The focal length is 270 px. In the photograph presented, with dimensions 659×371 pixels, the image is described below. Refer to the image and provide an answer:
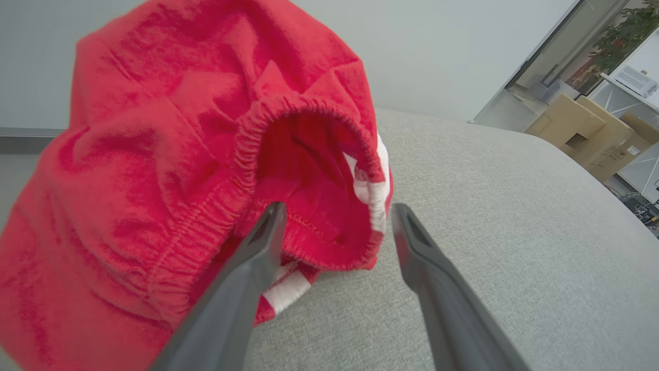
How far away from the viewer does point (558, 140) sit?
191.1 cm

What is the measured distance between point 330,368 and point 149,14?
185 millimetres

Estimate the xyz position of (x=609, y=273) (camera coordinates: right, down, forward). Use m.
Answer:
(0.343, 0.107, 0.310)

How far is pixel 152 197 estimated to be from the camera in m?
0.095

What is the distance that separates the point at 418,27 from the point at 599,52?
430.0 centimetres

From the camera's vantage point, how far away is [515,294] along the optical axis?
217mm

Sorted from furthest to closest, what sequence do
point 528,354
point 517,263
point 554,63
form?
point 554,63 → point 517,263 → point 528,354

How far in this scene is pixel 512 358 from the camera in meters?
0.053

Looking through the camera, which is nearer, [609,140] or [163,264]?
[163,264]

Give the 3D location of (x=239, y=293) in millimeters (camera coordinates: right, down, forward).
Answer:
(-24, 29, 70)

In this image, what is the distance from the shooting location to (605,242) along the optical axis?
0.365m

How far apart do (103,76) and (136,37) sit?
0.021 m

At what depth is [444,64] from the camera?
739mm

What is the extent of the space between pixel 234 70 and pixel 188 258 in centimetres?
8.0

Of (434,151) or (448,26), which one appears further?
(448,26)

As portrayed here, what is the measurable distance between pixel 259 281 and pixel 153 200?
0.166 feet

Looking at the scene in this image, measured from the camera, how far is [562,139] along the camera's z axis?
1.890 m

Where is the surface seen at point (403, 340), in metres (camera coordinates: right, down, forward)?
(0.044, 0.093, 0.156)

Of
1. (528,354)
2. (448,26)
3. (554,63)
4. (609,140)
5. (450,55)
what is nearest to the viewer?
(528,354)

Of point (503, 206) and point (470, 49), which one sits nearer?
point (503, 206)

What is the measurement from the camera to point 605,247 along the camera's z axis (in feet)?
1.158

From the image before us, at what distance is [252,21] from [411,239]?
0.369 feet

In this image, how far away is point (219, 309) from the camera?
6.5 centimetres
